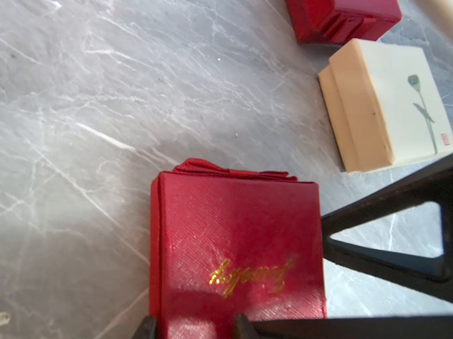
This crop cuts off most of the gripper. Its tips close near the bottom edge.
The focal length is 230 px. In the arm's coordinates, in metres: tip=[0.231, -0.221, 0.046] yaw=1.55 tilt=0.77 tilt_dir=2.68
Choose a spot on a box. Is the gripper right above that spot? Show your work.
Box: at (384, 105)
Spot straight below the gripper: (197, 326)
Gap right in the picture ≈ 0.136 m
Gap up in the picture ≈ 0.120 m
Picture right, in the arm's axes = (cos(yaw), sin(yaw)) = (cos(1.55), sin(1.55)) = (0.021, 1.000)
Picture up, in the arm's axes = (-sin(yaw), cos(yaw)) = (-1.000, 0.021)
Move = gap right × picture right + gap up × picture up = 0.136 × (0.021, 1.000) + 0.120 × (-1.000, 0.021) = (-0.117, 0.139) m
New position = tip + move = (0.231, -0.221) + (-0.117, 0.139) = (0.114, -0.082) m
Distance to move = √((-0.117)² + 0.139²) = 0.182 m
Lined up (within 0.02 m)? 0.182 ≥ 0.02, so no
